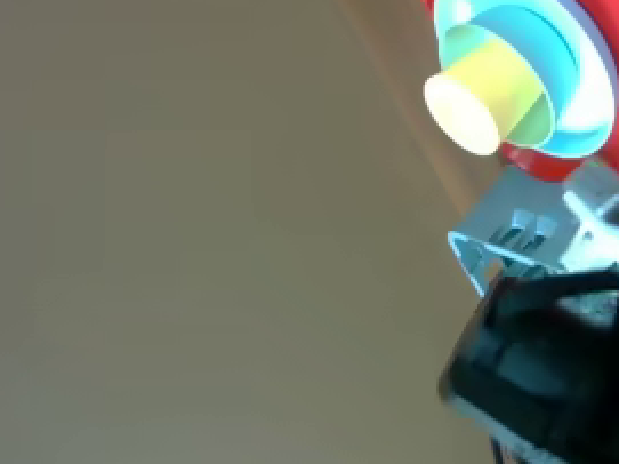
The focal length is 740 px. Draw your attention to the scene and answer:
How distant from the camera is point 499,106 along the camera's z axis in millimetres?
533

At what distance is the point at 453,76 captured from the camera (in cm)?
54.5

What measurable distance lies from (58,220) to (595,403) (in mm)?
553

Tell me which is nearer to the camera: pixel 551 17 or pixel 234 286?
pixel 551 17

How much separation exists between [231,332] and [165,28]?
32.2 centimetres

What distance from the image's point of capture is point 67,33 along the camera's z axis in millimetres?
690

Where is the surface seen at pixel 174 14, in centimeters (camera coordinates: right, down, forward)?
(-12.6, -20.7, 72.8)

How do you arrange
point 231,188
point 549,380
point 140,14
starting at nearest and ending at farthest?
point 549,380 < point 140,14 < point 231,188

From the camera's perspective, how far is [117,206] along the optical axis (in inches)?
29.15

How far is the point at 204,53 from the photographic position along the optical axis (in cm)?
74.8

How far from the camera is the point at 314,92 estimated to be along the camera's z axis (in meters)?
0.811

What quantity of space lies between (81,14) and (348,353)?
473mm

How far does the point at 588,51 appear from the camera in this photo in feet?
1.692

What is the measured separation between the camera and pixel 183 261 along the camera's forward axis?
30.80 inches

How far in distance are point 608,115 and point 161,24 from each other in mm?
422

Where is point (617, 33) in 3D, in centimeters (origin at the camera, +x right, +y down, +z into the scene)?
(21.8, -14.0, 50.4)

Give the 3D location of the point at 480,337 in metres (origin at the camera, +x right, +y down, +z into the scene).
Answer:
(0.075, 0.046, 0.318)

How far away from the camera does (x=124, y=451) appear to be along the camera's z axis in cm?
79.4

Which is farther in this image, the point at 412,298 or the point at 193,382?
the point at 412,298

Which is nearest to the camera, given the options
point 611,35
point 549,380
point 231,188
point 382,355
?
point 549,380

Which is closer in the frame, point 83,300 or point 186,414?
point 83,300

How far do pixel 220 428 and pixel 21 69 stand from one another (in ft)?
1.388

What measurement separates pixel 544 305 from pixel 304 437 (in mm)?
626
